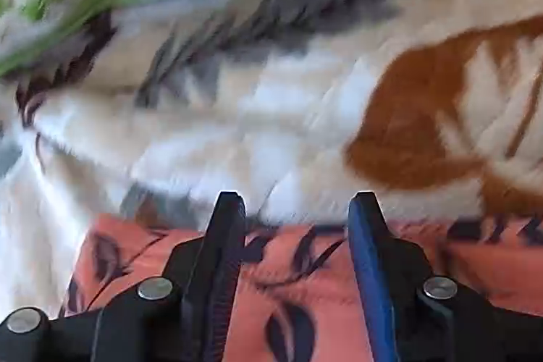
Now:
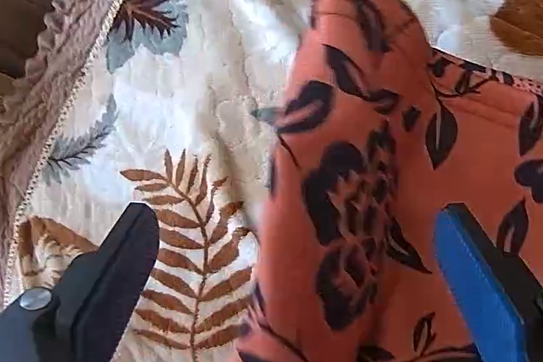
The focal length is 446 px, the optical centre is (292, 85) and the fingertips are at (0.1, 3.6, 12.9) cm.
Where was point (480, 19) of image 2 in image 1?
[328, 154]
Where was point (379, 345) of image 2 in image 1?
out of view
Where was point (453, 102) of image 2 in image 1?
[296, 290]
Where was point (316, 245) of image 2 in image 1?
out of view
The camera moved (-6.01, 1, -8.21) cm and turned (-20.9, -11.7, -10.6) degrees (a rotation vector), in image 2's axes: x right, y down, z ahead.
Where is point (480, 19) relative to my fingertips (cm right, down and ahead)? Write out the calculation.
Match in image 1: (328, 154)
Lens distortion: too large to triangulate
Depth ≈ 22.9 cm
Right of the camera ≈ 10.4 cm
Down from the camera ≈ -3.7 cm
Offset = (right, down, depth) - fingertips = (10.4, -3.7, 22.9) - (0.1, 3.6, 12.9) = (10.3, -7.3, 10.0) cm
Between the fingers? no
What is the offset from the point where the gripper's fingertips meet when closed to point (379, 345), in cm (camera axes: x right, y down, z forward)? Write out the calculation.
Match in image 1: out of view, so can't triangulate
Depth ≈ 18.8 cm
Right of the camera ≈ 4.3 cm
Down from the camera ≈ 12.7 cm
Offset = (right, down, depth) - fingertips = (4.3, 12.7, 18.8) - (0.1, 3.6, 12.9) = (4.2, 9.1, 5.9) cm
Between the fingers? no
